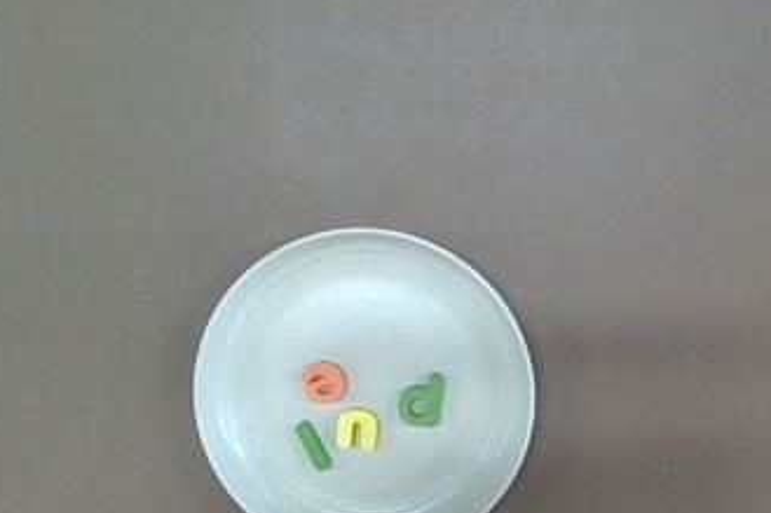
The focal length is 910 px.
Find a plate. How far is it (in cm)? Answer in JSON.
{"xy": [364, 373], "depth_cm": 54.4}
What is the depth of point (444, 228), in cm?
53.6
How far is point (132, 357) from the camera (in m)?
0.547
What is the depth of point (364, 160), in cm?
53.0
